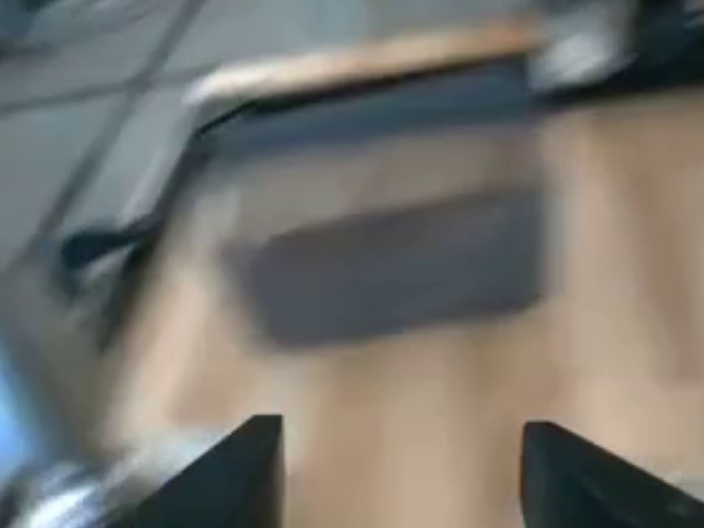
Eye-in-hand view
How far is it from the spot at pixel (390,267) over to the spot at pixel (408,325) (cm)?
4.3 cm

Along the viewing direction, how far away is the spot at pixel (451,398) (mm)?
415 mm

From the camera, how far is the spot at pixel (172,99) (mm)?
2847 mm

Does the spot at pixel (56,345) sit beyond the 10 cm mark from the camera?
yes

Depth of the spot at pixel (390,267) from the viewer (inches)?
17.1 in

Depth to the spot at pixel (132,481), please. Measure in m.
0.317 m

